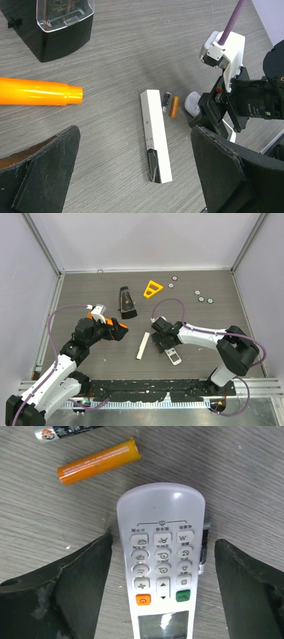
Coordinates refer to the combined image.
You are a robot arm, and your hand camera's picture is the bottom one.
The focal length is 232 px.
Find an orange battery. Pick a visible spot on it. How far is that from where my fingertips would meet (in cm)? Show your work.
Where the fingertips would meet: at (162, 542), depth ≈ 14.9 cm
Orange battery: at (99, 460), depth ≈ 11.6 cm
Forward = object depth − fingertip depth = 11.6 − 14.9 = -3.3 cm
Right of the fingertips ≈ -3.1 cm
Down from the fingertips ≈ -4.5 cm
Total distance = √(forward² + right² + down²) = √((-3.3)² + (-3.1)² + (-4.5)²) = 6.4 cm
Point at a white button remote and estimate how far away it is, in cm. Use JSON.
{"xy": [162, 564], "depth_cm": 13.6}
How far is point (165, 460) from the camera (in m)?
0.127
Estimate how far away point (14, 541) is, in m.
0.146
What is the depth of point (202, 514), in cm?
12.4
